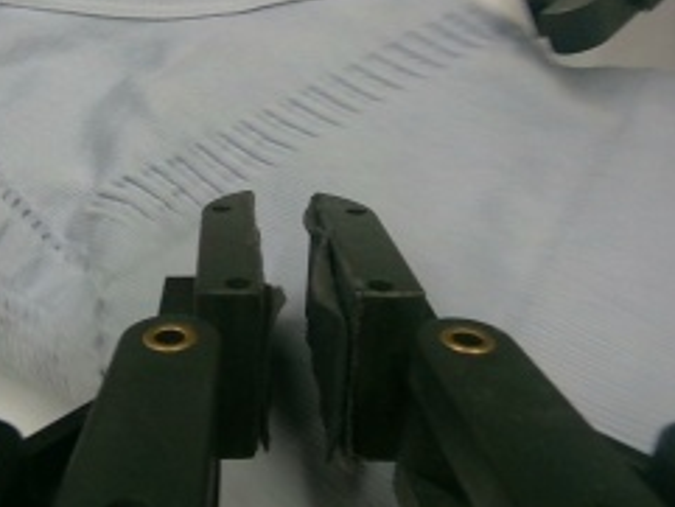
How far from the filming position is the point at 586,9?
0.524 ft

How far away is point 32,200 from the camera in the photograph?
5.32 inches

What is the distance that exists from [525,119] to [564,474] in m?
0.118

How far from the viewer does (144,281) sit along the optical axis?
11.1 cm

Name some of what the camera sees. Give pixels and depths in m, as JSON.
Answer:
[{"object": "cloth", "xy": [68, 113], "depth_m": 0.156}]

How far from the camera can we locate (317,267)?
98 mm

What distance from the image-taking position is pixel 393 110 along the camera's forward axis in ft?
0.510

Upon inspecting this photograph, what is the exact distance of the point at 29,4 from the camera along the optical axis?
17.7 cm

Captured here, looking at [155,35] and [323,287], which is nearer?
[323,287]

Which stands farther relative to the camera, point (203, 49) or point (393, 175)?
point (203, 49)

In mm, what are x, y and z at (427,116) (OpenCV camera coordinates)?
(21, -34, 155)

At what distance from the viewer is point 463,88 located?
16.2 centimetres

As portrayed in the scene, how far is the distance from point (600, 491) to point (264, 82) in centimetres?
12.9

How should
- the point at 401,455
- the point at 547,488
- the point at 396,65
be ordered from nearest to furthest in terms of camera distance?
the point at 547,488 < the point at 401,455 < the point at 396,65

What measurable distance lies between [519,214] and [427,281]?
0.035m

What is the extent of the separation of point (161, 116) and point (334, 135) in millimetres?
45

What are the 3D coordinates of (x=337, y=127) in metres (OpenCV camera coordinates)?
(-0.001, -0.031, 0.150)

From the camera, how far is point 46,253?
125 mm
